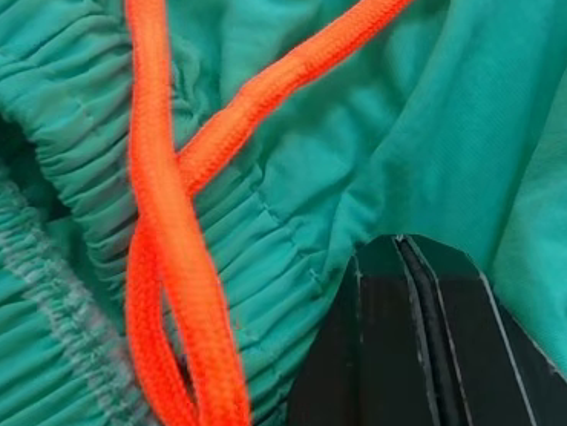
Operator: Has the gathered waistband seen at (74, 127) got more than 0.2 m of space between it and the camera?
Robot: no
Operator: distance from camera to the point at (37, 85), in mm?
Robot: 76 mm
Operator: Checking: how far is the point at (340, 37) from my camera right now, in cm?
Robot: 9.1 cm
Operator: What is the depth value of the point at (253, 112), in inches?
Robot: 3.3 in
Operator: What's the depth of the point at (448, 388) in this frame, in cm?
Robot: 6.0 cm
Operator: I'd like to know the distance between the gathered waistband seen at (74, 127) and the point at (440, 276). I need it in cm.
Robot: 4.9 cm
